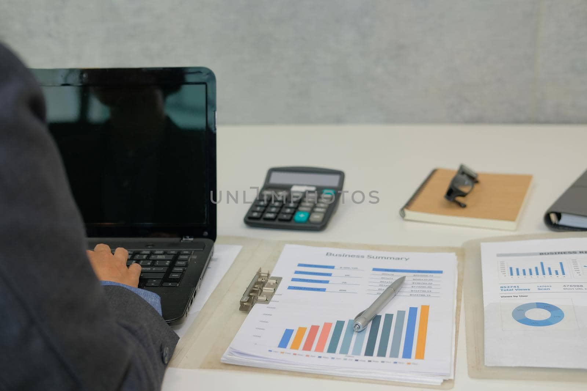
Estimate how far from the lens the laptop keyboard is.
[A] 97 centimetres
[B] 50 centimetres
A
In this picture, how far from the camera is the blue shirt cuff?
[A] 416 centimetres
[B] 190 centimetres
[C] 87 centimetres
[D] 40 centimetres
C
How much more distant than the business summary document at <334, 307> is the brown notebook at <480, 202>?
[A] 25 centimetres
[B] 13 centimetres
A
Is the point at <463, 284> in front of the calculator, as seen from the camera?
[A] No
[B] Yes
B
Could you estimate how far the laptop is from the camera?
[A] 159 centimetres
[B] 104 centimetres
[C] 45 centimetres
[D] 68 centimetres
B
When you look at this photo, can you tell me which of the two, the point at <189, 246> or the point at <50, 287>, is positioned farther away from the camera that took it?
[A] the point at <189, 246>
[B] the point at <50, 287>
A
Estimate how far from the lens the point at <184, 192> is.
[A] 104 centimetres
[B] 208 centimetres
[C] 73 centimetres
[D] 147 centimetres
A
